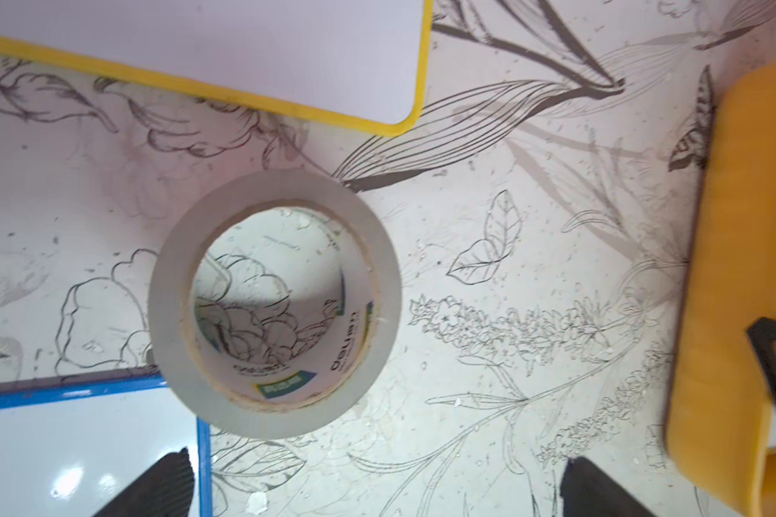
Prompt: In which direction and by how much should the end effector translate sideways to align with the tape roll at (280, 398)? In mm, please.
Response: left: 43

Prompt: What left/right and up/down correction puts the whiteboard at (280, 10) dead ahead of the jaws? In mm, please.
Response: left: 49, up: 104

Prompt: Would the tape roll remain out ahead of the end effector after it moves 80 millimetres forward?
Response: no

